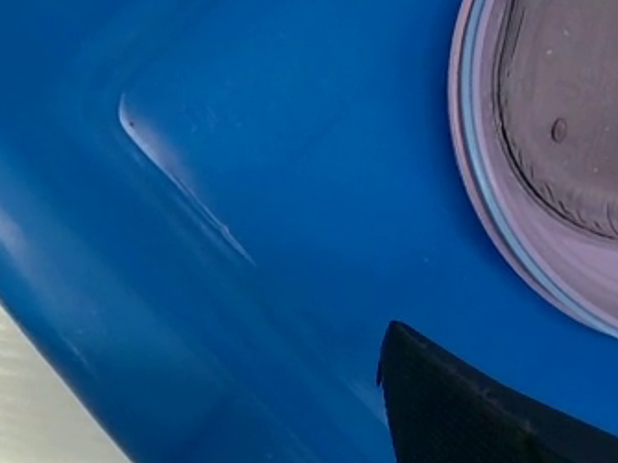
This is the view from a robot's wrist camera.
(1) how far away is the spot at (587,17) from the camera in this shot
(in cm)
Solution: 30.2
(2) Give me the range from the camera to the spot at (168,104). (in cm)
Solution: 28.1
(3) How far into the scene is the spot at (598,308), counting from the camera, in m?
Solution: 0.284
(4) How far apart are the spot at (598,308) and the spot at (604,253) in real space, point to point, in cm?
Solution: 2.5
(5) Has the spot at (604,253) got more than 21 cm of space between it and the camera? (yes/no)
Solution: yes
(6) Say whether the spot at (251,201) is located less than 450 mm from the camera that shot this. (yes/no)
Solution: yes
